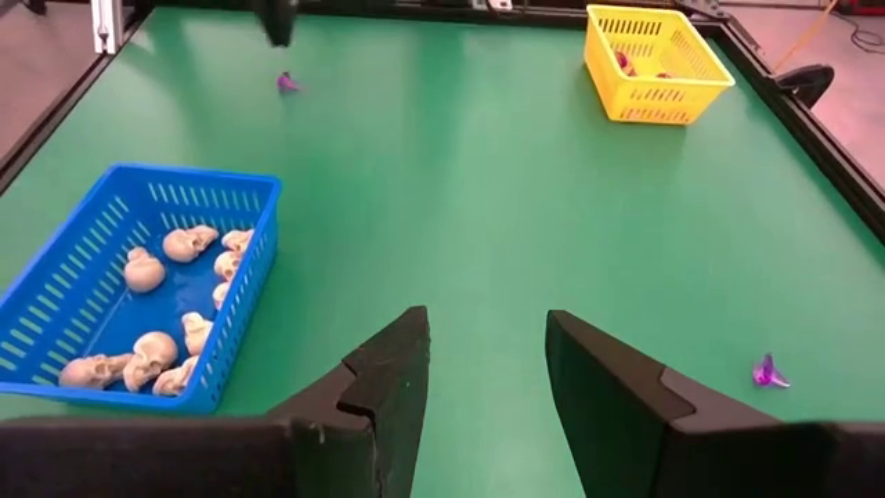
### Test item: indicate whether the blue tray located at (83, 263) is located left or right of the gripper.
Left.

### If we only count the gripper's forward direction, how far is the blue tray located at (83, 263) from the fingertips? Roughly is fine.
~0.15 m.

